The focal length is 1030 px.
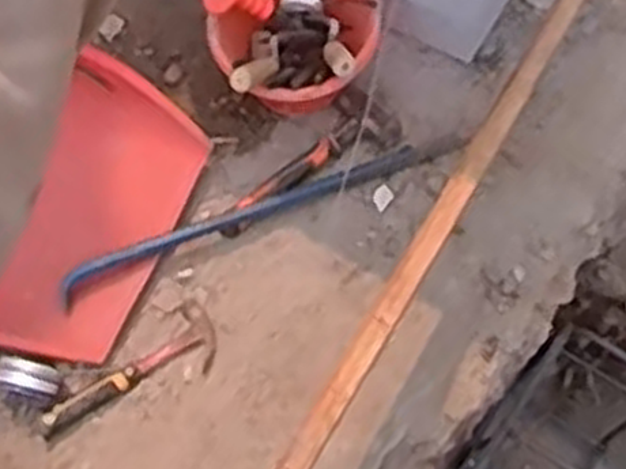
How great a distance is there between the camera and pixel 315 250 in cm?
156.2

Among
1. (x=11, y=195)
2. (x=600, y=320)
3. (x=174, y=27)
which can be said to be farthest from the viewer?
(x=600, y=320)

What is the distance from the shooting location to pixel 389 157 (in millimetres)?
1588

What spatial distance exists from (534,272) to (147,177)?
60.5 cm

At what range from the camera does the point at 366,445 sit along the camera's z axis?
1.462 m

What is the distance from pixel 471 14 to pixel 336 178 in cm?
31.8

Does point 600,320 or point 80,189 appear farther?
point 600,320

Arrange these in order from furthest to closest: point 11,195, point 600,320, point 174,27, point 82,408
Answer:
point 600,320, point 174,27, point 82,408, point 11,195

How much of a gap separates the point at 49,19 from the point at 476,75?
4.414 ft

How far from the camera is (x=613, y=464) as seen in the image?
2.226m

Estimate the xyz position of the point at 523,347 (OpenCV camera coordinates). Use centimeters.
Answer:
(32.2, 17.3, 158.1)

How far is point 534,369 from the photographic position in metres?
1.840

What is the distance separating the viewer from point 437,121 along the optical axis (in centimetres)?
165.0

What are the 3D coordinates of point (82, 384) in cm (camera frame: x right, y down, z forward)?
(-32.8, 21.3, 145.7)

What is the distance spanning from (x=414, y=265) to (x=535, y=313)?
0.381m

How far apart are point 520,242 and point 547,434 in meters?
0.824

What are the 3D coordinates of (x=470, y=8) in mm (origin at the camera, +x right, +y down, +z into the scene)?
(233, -335, 1549)

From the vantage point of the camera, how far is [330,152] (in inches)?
63.14

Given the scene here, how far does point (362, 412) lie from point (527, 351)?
0.290 metres

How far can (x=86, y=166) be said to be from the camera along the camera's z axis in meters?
1.558

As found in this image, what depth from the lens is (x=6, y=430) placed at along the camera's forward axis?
1.450 meters

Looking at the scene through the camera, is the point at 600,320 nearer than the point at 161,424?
No
